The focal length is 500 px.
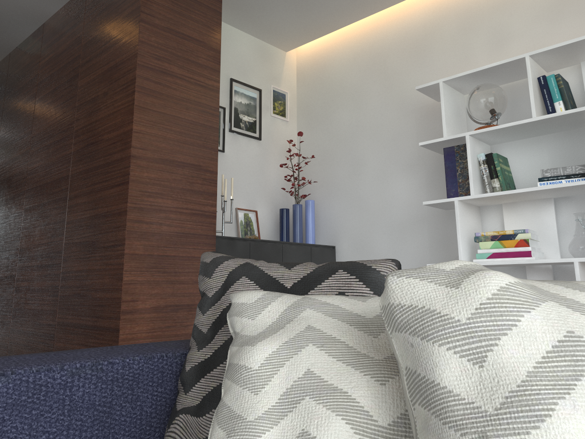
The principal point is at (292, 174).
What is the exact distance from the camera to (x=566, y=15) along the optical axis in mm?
2859

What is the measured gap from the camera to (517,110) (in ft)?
9.72

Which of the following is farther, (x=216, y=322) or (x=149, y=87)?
(x=149, y=87)

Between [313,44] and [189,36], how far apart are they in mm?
1519

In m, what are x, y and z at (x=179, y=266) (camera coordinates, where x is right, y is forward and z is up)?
(-0.59, 2.64, -0.48)

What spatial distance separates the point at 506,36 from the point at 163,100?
208 centimetres

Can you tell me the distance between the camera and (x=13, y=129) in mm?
3844

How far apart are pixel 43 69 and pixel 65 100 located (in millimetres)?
570

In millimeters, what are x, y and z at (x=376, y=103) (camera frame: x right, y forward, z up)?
(609, 3674, 514)

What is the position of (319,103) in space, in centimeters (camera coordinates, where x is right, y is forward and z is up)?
(21, 406, 57)

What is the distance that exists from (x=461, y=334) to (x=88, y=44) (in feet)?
10.3

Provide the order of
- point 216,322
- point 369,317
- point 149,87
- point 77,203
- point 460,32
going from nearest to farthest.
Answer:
1. point 369,317
2. point 216,322
3. point 149,87
4. point 77,203
5. point 460,32

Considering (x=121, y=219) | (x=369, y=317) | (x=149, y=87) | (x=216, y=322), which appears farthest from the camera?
(x=149, y=87)

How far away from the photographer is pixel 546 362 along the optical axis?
1.57 feet

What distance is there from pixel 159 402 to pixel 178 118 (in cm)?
206

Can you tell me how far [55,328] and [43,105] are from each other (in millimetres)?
1548

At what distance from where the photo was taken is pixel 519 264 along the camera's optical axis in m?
2.64

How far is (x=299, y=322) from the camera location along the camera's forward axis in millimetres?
731

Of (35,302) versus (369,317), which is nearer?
(369,317)

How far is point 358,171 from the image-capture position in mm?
3688

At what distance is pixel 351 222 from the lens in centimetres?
366

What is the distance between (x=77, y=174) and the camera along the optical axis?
9.62 ft

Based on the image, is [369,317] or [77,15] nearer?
[369,317]
